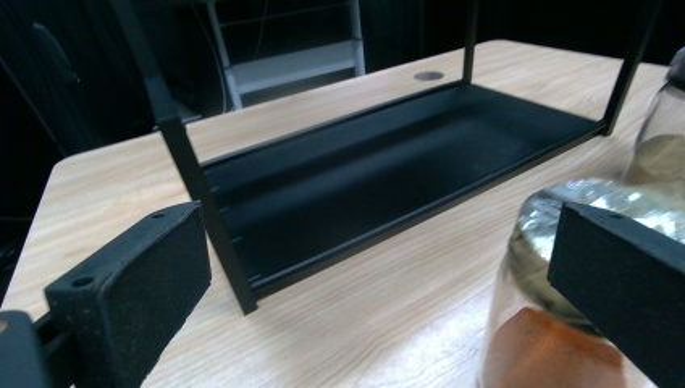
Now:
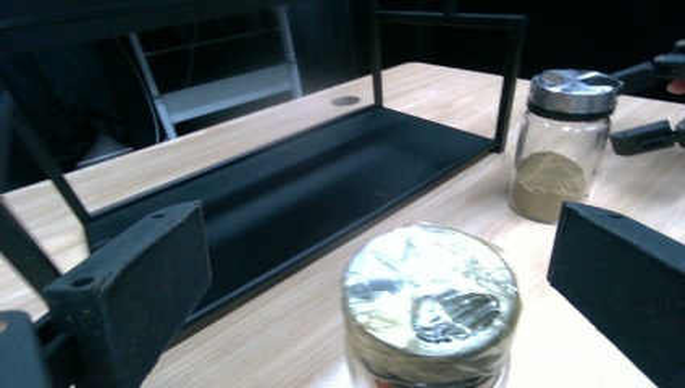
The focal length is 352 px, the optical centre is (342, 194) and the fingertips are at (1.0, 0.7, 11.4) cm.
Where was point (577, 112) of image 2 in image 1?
out of view
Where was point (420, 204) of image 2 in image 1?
[519, 181]
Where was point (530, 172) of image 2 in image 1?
[654, 155]
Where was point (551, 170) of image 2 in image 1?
[680, 154]
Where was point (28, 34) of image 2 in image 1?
out of view
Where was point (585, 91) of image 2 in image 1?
out of view
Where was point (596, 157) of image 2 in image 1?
out of view
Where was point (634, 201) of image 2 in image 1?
out of view
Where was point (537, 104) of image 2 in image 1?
[681, 78]
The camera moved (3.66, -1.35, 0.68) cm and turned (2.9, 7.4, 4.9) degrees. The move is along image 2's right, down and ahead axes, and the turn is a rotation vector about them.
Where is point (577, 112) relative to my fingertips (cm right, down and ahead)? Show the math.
Same point in image 1: out of view, so can't triangulate
Depth by eye: about 19.3 cm
Right of the camera: about 13.0 cm
Down from the camera: about -4.6 cm
Offset = (right, down, depth) - fingertips = (13.0, -4.6, 19.3) - (1.0, 0.7, 11.4) = (12.0, -5.3, 7.9) cm
Would the fingertips close on that exact spot? no
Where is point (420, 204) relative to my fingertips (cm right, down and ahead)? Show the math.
Same point in image 1: (519, 181)
Lens distortion: small
Without the rotation = (519, 181) rotated by (-2.9, -7.4, -4.9) degrees = (464, 187)
Shift in x = 464 - 420 = 44 px
Pixels from centre = 464 - 342 = 122 px
Depth = (focal length * move right - pixels from centre * move ahead) / shift = (352 * 3.66 - 122 * 0.68) / 44 = (1288.32 - 82.96) / 44 = 1205.36 / 44 = 27.4 cm
Right of the camera = (x - centre x) * depth / focal length = (420 - 342) * 27.4 / 352 = 6.1 cm
Down from the camera = (y - centre y) * depth / focal length = (204 - 194) * 27.4 / 352 = 0.8 cm
Offset = (right, down, depth) - fingertips = (6.1, 0.8, 27.4) - (1.0, 0.7, 11.4) = (5.1, 0.1, 16.0) cm
Would the fingertips close on that exact spot? no
